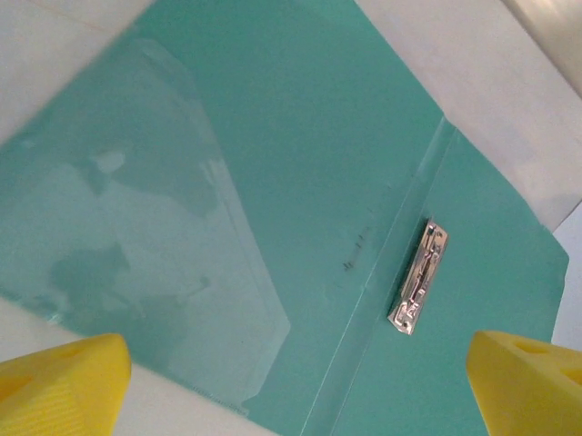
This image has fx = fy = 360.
Question: Sweeping across the picture rightward, which of the clip at 418,289 or the folder at 300,163 gets touched first? Format: JSON
Answer: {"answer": "the folder"}

Question: If the robot collected items in top-down order as shown in the photo, which of the folder at 300,163 or the clip at 418,289 would be collected earlier? Format: JSON
Answer: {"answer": "the folder"}

Question: Suppose the robot picks up the folder at 300,163, then the clip at 418,289. Which way does its hand move between the picks, left or right? Format: JSON
Answer: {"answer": "right"}

Question: If this photo were turned upside down, which would then appear higher in it: the clip at 418,289 or the folder at 300,163? Format: JSON
Answer: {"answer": "the clip"}

